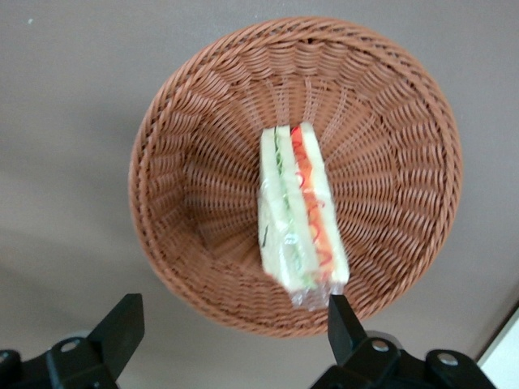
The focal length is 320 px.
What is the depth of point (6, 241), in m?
0.337
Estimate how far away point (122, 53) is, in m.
0.283
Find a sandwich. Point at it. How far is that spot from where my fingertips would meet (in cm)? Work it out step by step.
Where the fingertips would meet: at (238, 299), depth ≈ 16.3 cm
Sandwich: at (300, 215), depth ≈ 24.0 cm
Forward = object depth - fingertip depth = 24.0 - 16.3 = 7.7 cm
Right of the fingertips ≈ 4.2 cm
Down from the fingertips ≈ -4.0 cm
Straight-line distance = √(forward² + right² + down²) = √(7.7² + 4.2² + (-4.0)²) = 9.6 cm
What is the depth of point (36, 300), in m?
0.361
